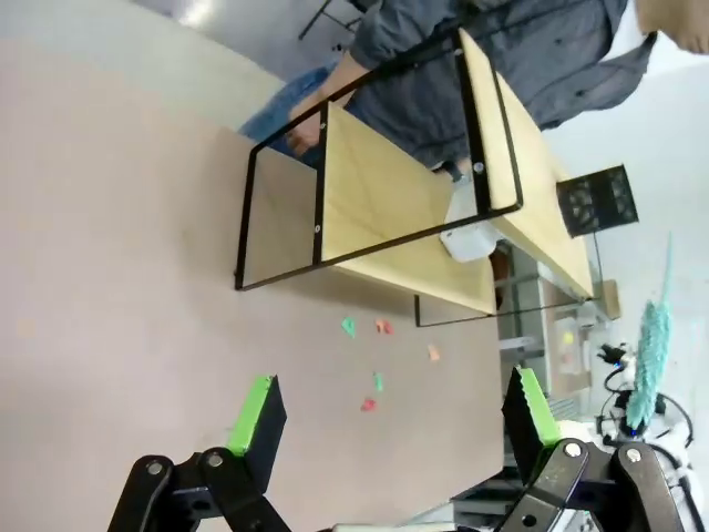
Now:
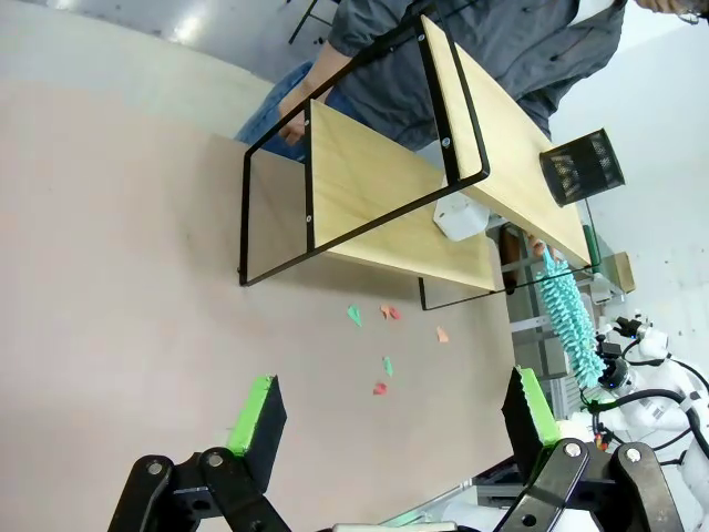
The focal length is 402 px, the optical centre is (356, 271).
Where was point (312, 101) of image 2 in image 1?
[330, 103]
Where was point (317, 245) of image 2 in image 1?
[324, 258]
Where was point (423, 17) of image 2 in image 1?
[460, 30]
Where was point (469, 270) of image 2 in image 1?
[469, 292]
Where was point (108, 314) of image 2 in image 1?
[95, 310]
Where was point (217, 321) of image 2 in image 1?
[209, 326]
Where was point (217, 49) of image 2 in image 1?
[226, 36]
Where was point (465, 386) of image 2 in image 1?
[451, 405]
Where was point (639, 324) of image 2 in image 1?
[623, 352]
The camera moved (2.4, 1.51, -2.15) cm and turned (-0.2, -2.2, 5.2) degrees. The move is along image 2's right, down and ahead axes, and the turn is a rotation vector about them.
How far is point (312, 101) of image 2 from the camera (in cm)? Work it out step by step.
Match in image 1: (330, 103)
Lens distortion: too large to triangulate
Depth ≈ 47.3 cm
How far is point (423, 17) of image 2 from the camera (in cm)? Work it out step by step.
Match in image 1: (460, 30)
Lens distortion: too large to triangulate
Depth ≈ 35.0 cm
